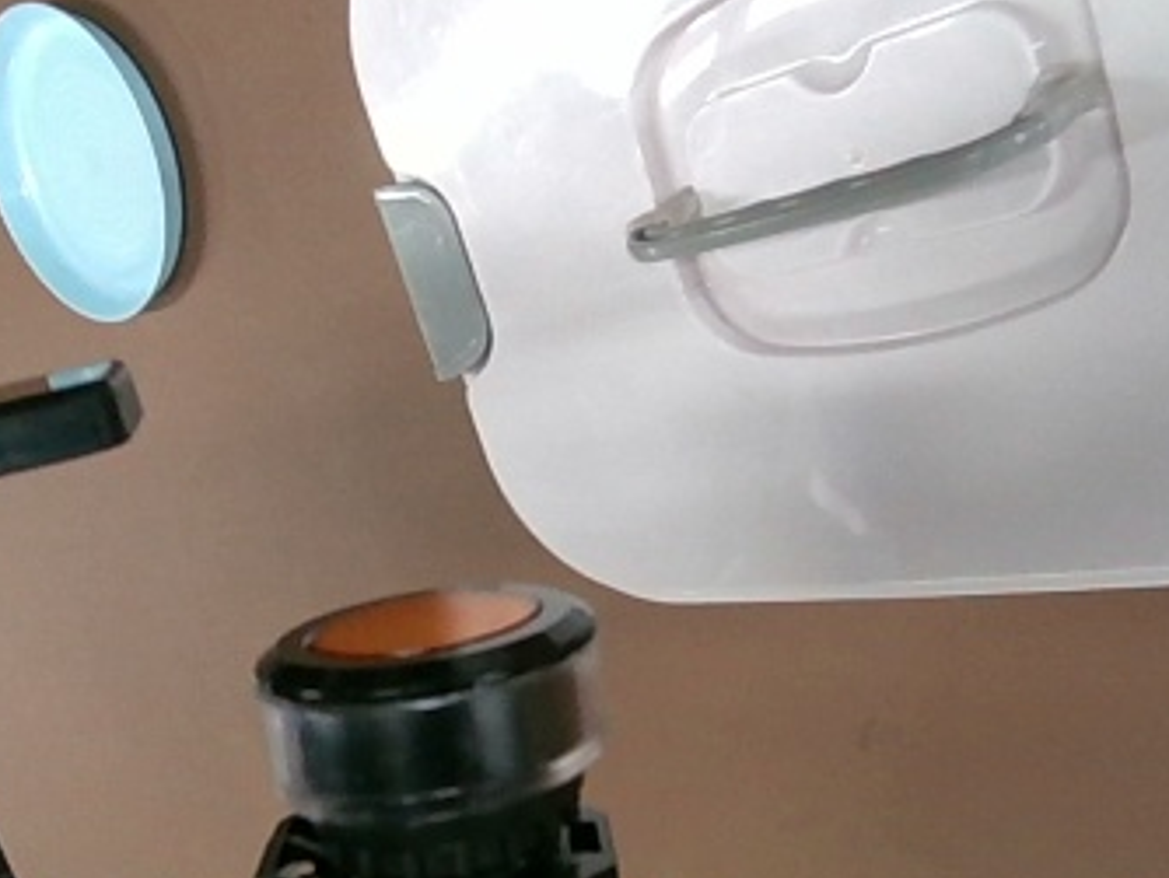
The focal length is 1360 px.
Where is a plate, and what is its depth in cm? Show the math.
Pixel: (75, 148)
Edge pixels: (27, 4), (131, 316)
Apparent size = sqrt((131 - 27)^2 + (316 - 4)^2) = 329 px
True size: about 18.6 cm
Distance = focal length * true size / apparent size = 1360 * 18.6 / 329 = 76.9 cm
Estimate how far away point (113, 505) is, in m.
0.95
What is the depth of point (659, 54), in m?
0.36
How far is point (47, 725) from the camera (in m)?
1.17
